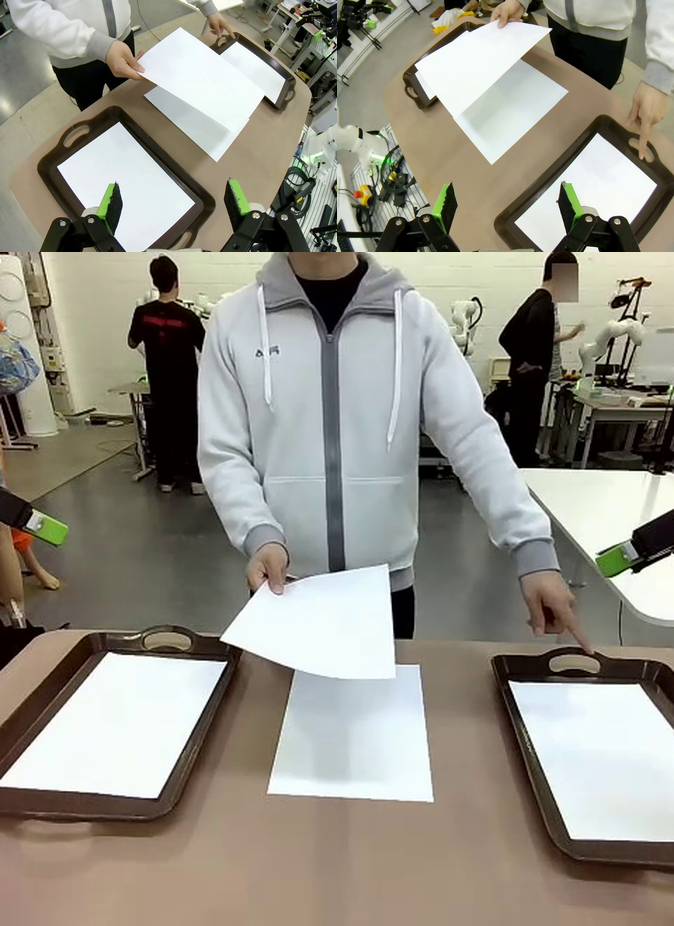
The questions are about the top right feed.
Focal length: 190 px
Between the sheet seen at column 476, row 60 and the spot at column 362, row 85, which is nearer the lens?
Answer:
The sheet seen at column 476, row 60.
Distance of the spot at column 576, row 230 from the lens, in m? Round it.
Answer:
Maybe 0.08 meters.
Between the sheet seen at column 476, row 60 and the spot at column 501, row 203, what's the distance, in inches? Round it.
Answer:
Approximately 14 inches.
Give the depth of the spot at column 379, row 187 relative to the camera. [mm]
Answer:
Somewhere near 717 millimeters.
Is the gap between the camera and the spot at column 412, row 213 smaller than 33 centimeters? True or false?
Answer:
false
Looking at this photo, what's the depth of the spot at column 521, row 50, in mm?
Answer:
That's 380 millimeters.
